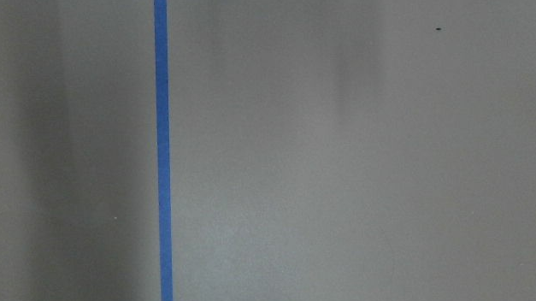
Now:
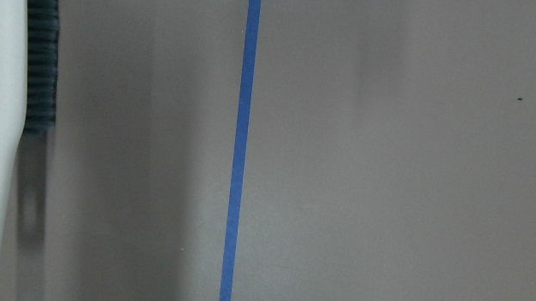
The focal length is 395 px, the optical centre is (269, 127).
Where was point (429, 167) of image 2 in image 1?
[357, 107]
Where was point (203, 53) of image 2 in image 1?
[112, 13]
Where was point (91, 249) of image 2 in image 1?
[20, 229]
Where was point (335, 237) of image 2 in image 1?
[271, 188]
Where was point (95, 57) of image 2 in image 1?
[0, 28]
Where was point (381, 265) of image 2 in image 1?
[321, 211]
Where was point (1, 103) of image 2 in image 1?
out of view
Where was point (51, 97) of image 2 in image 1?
out of view
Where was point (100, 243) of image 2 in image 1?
[29, 221]
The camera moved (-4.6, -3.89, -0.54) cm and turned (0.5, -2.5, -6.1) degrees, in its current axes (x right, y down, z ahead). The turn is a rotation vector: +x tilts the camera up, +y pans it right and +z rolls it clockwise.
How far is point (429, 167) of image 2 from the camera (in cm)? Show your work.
Same point in image 1: (357, 107)
Lens distortion: small
With the camera's turn undone = (357, 107) rotated by (-0.5, 2.5, 6.1) degrees = (377, 121)
Disparity in x = 377 − 429 = -52 px
Pixels from centre = 377 − 269 = 108 px
Depth = (focal length × move right − pixels from centre × move ahead) ÷ disparity = (395 × (-4.6) − 108 × (-0.54)) ÷ (-52) = (-1817 − (-58.32)) ÷ (-52) = -1758.68 ÷ (-52) = 33.8 cm
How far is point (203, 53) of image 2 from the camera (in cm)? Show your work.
Same point in image 1: (112, 13)
Lens distortion: small
With the camera's turn undone = (112, 13) rotated by (-0.5, 2.5, 6.1) degrees = (144, 4)
Disparity in x = 144 − 203 = -59 px
Pixels from centre = 144 − 269 = -125 px
Depth = (focal length × move right − pixels from centre × move ahead) ÷ disparity = (395 × (-4.6) − (-125) × (-0.54)) ÷ (-59) = (-1817 − 67.5) ÷ (-59) = -1884.5 ÷ (-59) = 31.9 cm
